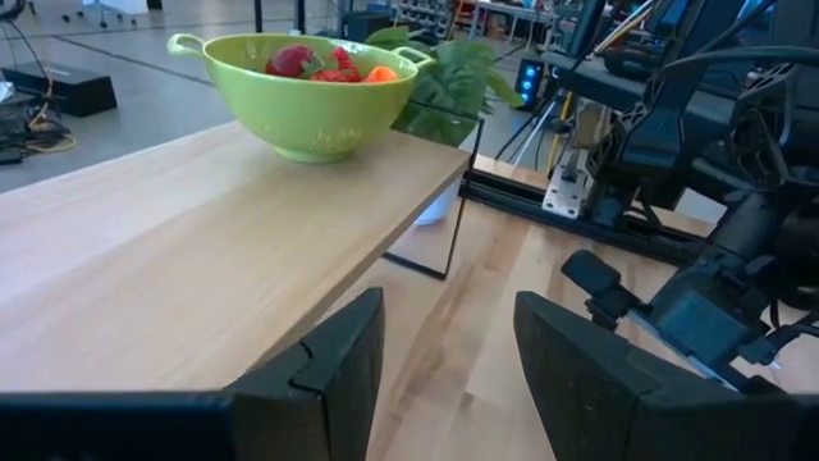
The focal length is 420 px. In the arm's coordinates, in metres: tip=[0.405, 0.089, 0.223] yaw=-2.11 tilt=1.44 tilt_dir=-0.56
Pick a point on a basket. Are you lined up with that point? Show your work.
Basket: at (314, 88)
Going straight down, the gripper lands at: (412, 457)
Error right in the image ≈ -0.074 m
Error up in the image ≈ 0.166 m
Image right, in the arm's axes = (cos(yaw), sin(yaw)) = (cos(-2.11), sin(-2.11)) = (-0.513, -0.858)
Image up, in the arm's axes = (-sin(yaw), cos(yaw)) = (0.858, -0.513)
Move = error right * image right + error up * image up = -0.074 * (-0.513, -0.858) + 0.166 * (0.858, -0.513) = (0.180, -0.022) m
Target = tip + move = (0.405, 0.089) + (0.180, -0.022) = (0.585, 0.067) m
Length of the move = sqrt(0.180^2 + (-0.022)^2) = 0.181 m
Lined up (within 0.02 m)? 0.181 >= 0.02, so no
